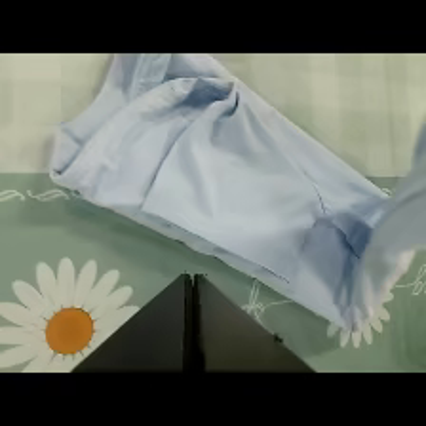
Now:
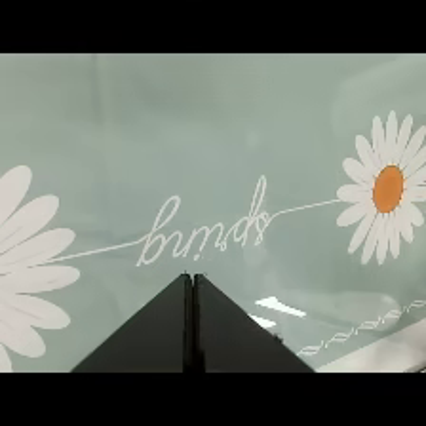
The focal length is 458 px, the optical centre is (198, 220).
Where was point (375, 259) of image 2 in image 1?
[359, 346]
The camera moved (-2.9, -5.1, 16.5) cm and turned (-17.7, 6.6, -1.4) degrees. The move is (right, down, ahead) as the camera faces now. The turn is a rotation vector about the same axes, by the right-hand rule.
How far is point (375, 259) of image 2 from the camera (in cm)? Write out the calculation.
In image 1: (359, 346)
Lens distortion: small
With the camera's turn undone = (359, 346) rotated by (17.7, -6.6, 1.4) degrees = (296, 203)
Disparity in x = 296 - 375 = -79 px
Pixels from centre = 296 - 198 = 98 px
Depth = (focal length * move right - pixels from centre * move ahead) / disparity = (458 * (-2.9) - 98 * 16.5) / (-79) = (-1328.2 - 1617) / (-79) = -2945.2 / (-79) = 37.3 cm
